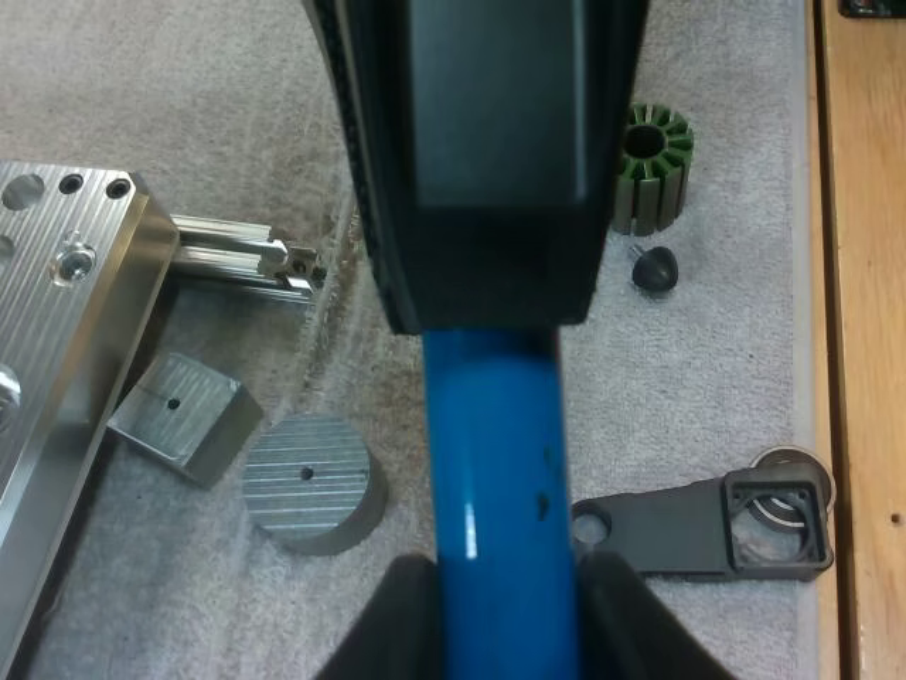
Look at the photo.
Query: In a photo editor, should I drag the ribbed round disc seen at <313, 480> right or left to bring it horizontally closer to the bright blue cylinder seen at <491, 381>?
Result: right
Query: Trimming the picture from its left side, which would disappear sooner: the bright blue cylinder seen at <491, 381> or the ribbed round disc?
Result: the ribbed round disc
Query: If the camera moved only as far as the bright blue cylinder seen at <491, 381> is away, would it still fall short of the ribbed round disc?
Result: yes
Query: Suppose the bright blue cylinder seen at <491, 381> and the ribbed round disc traded spots. Would the bright blue cylinder seen at <491, 381> then be farther from the camera than the ribbed round disc?
Result: yes
